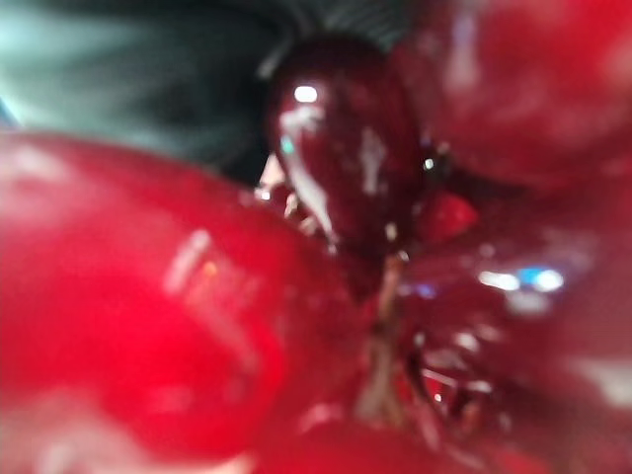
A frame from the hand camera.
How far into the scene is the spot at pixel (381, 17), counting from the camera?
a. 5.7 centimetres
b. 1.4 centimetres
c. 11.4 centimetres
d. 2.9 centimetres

a

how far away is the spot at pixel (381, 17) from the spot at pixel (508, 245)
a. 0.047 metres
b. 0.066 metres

a

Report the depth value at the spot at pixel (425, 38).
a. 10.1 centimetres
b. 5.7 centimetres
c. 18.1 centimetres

b

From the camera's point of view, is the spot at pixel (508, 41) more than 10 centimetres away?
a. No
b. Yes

a

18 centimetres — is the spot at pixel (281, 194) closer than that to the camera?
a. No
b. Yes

b

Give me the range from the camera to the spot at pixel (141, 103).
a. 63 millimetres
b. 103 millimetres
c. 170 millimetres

a

